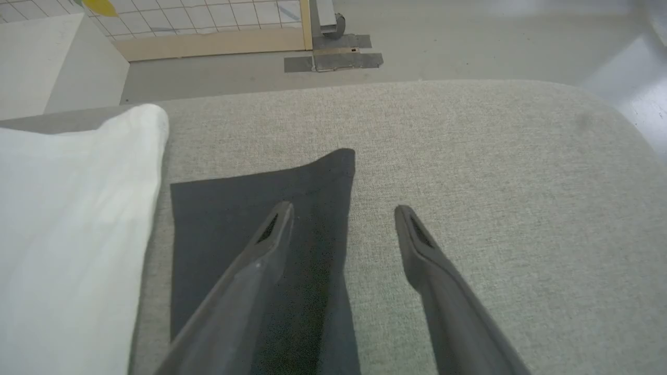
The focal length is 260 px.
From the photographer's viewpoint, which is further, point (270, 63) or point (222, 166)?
point (270, 63)

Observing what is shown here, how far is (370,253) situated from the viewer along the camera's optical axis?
0.13 metres

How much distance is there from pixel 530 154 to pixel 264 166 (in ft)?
0.56

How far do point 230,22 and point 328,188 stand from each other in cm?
62.3

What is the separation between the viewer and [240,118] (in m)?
0.17

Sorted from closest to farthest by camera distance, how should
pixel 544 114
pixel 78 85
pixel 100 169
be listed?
pixel 100 169 → pixel 544 114 → pixel 78 85

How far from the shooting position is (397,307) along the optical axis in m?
0.12

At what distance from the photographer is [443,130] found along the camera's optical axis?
173mm

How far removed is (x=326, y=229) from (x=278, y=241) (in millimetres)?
54

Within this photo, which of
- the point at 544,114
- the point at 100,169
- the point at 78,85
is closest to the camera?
the point at 100,169

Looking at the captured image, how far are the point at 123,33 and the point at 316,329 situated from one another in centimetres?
78.9

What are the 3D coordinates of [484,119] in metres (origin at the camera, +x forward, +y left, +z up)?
(0.180, -0.106, 0.048)

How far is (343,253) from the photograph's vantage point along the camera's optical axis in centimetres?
12.9

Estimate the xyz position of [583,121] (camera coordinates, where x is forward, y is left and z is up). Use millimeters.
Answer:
(186, -188, 50)

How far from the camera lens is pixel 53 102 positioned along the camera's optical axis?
446mm

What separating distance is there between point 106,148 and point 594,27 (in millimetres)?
1199

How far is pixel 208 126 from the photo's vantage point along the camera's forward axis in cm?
16.9

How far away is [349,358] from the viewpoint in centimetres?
11.1

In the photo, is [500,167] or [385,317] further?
[500,167]

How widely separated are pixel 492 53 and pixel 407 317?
2.649 ft

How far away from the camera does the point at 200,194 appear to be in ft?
0.47

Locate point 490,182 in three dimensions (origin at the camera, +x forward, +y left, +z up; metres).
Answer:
(0.155, -0.095, 0.003)

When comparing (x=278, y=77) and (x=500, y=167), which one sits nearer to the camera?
(x=500, y=167)
